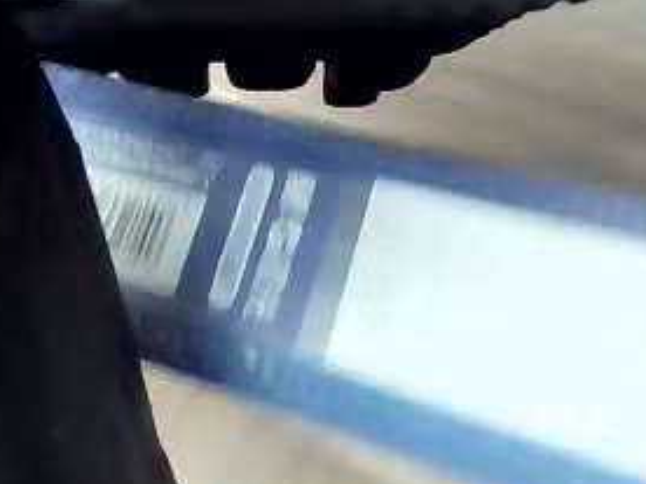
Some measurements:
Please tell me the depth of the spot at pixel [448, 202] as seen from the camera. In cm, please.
Approx. 10.7cm.

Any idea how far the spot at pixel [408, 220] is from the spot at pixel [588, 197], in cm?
Approx. 2.3cm.

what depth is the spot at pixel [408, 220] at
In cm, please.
Approx. 10.6cm.

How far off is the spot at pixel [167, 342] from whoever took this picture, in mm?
Approx. 94mm.

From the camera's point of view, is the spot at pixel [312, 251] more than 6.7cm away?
Yes.

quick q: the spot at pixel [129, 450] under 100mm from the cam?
Yes.

